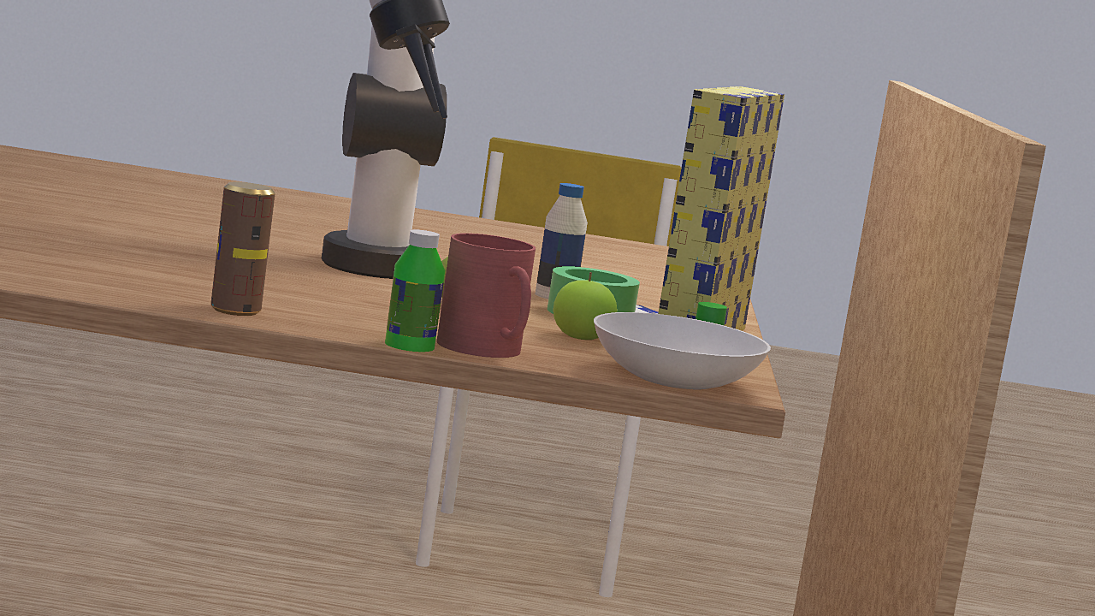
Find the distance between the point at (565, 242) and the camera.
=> 7.4 ft or so.
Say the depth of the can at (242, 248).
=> The camera is 6.3 ft from the can at (242, 248).
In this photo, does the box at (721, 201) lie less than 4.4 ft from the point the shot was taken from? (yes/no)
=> No
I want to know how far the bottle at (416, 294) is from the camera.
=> 6.1 ft or so.
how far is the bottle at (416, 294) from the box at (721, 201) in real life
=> They're about 1.3 ft apart.
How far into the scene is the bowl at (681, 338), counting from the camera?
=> The bowl at (681, 338) sits about 6.6 ft away.
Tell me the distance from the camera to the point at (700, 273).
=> I'd say 6.8 ft.
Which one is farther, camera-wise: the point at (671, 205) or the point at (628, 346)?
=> The point at (671, 205).
